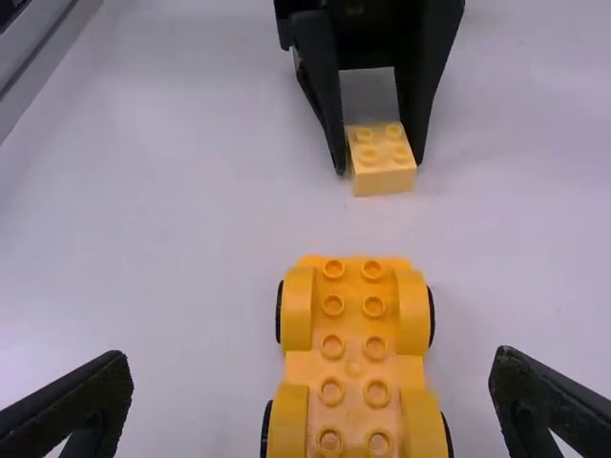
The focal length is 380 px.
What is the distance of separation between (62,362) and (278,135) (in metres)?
0.17

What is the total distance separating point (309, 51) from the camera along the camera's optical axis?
6.99 inches

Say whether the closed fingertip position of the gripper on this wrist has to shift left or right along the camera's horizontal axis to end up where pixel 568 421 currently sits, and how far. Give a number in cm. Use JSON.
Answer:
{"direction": "right", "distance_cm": 4.6}

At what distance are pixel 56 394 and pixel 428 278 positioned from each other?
0.492 ft

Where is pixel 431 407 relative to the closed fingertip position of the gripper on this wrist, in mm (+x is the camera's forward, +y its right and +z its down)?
(26, 40, 22)

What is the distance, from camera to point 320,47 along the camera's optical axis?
17.7 centimetres

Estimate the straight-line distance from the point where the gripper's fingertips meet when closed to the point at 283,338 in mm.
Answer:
47

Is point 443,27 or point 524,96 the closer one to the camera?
point 443,27

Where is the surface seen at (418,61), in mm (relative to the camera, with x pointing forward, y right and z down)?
(183, 55, -85)

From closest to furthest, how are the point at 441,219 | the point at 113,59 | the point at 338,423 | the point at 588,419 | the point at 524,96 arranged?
the point at 588,419 < the point at 338,423 < the point at 441,219 < the point at 524,96 < the point at 113,59

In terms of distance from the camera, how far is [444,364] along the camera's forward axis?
155 millimetres

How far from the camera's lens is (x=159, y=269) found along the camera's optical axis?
0.19 meters

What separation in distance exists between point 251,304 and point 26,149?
19.4cm

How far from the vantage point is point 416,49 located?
182 mm

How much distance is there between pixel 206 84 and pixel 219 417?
0.22 meters

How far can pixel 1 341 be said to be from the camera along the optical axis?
0.17 meters

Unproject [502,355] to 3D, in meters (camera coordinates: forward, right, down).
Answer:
(0.089, 0.047, 0.029)

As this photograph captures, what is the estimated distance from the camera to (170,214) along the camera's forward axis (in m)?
0.21

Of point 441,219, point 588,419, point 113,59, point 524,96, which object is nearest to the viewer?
point 588,419

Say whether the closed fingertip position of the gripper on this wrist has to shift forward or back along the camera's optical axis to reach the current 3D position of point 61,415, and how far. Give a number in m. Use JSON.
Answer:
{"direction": "back", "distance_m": 0.025}

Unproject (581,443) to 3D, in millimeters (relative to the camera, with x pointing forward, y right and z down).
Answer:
(64, 47, 36)

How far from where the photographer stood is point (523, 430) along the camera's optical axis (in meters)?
0.08

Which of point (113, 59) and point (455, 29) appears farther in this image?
point (113, 59)

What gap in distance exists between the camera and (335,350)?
139mm

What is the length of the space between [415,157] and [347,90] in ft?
0.28

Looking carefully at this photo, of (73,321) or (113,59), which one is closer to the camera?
(73,321)

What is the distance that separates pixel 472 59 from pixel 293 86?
131mm
